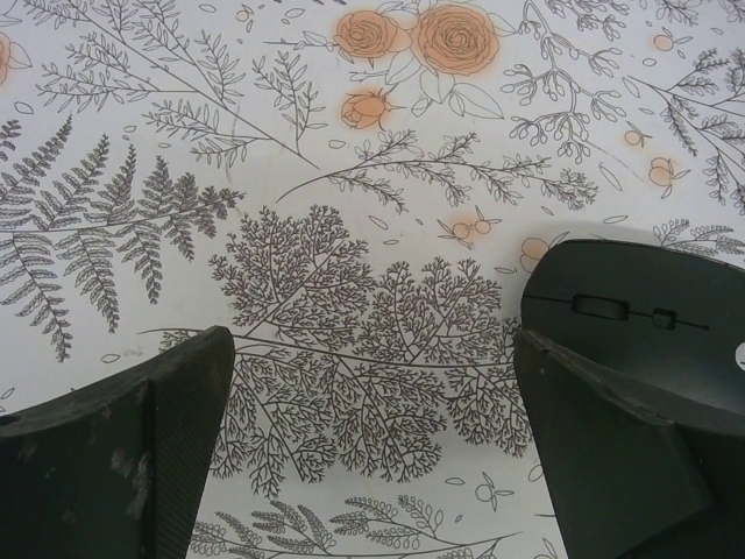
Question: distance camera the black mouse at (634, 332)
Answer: The camera's distance to the black mouse at (634, 332) comes out to 14.8 cm.

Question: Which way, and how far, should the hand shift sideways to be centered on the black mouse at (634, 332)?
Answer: The left/right gap between the gripper fingers and the black mouse at (634, 332) measures 8.6 cm right.

